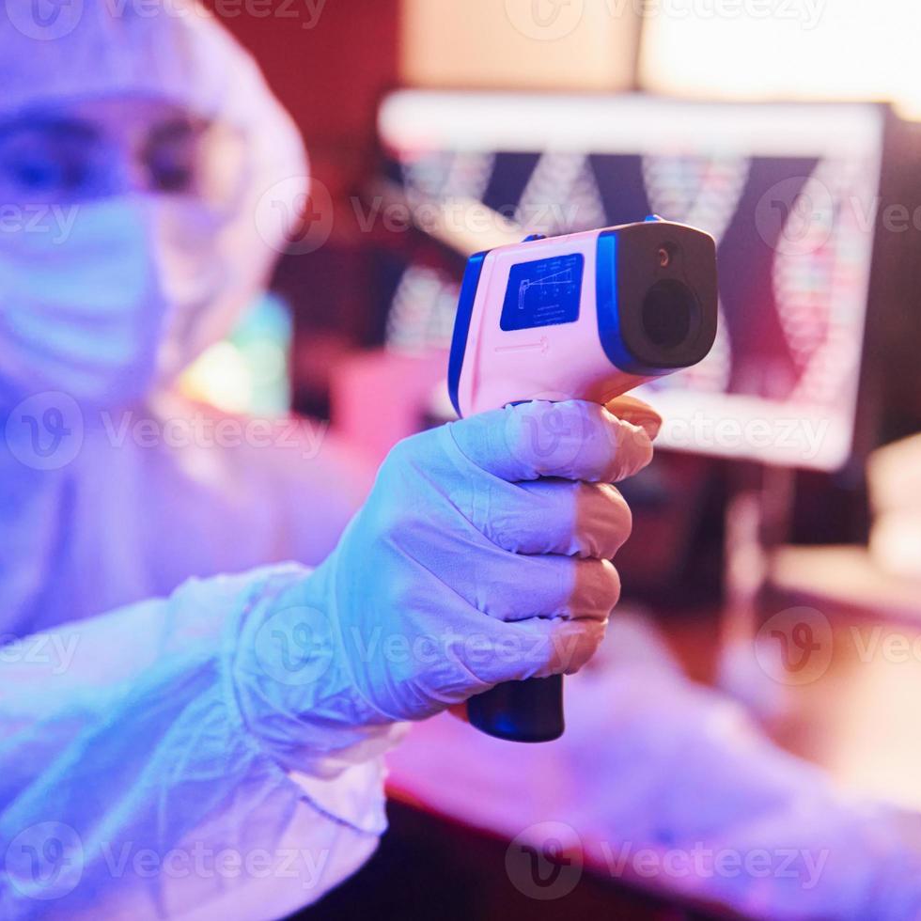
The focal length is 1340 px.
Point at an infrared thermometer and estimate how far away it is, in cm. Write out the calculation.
Pixel: (577, 353)
Edge pixels: (482, 730), (611, 229)
Apparent size = sqrt((611 - 482)**2 + (730 - 229)**2) = 517 px
Actual size ~ 15.4 cm
Depth = focal length * actual size / apparent size = 1340 * 15.4 / 517 = 39.9 cm
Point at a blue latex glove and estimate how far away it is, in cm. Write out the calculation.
Pixel: (452, 577)
Edge pixels: (253, 726), (655, 415)
Apparent size = sqrt((655 - 253)**2 + (726 - 415)**2) = 508 px
Actual size ~ 16.0 cm
Depth = focal length * actual size / apparent size = 1340 * 16.0 / 508 = 42.2 cm
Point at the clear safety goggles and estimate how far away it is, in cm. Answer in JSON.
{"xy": [95, 155], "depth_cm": 64.4}
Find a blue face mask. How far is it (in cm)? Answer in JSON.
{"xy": [67, 304], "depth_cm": 63.5}
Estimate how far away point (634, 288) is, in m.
0.386
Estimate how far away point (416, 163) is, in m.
0.800
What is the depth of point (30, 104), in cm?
61.2
